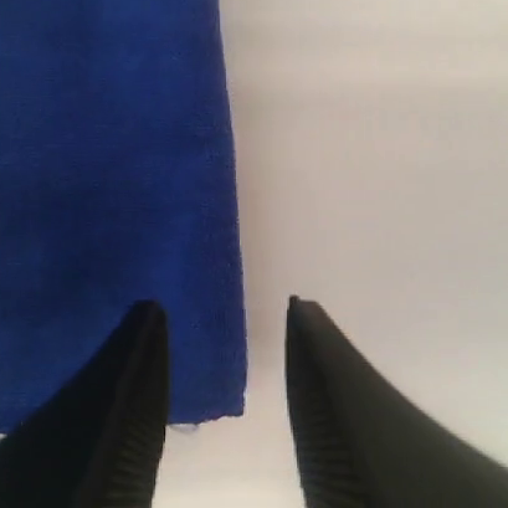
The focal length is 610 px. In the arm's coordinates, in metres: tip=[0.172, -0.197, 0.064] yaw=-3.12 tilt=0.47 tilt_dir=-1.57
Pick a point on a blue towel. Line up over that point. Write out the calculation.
Blue towel: at (27, 148)
Going straight down, the gripper lands at: (222, 321)
Offset right in the picture ≈ -0.052 m
Offset up in the picture ≈ 0.046 m
Picture right, in the arm's axes = (cos(yaw), sin(yaw)) = (cos(-3.12), sin(-3.12)) = (-1.000, -0.022)
Picture up, in the arm's axes = (-sin(yaw), cos(yaw)) = (0.022, -1.000)
Move = offset right × picture right + offset up × picture up = -0.052 × (-1.000, -0.022) + 0.046 × (0.022, -1.000) = (0.053, -0.045) m
Target = tip + move = (0.172, -0.197) + (0.053, -0.045) = (0.225, -0.242) m
Distance to move = √(0.053² + (-0.045)²) = 0.070 m
Lined up already (within 0.02 m)? 0.070 ≥ 0.02, so no
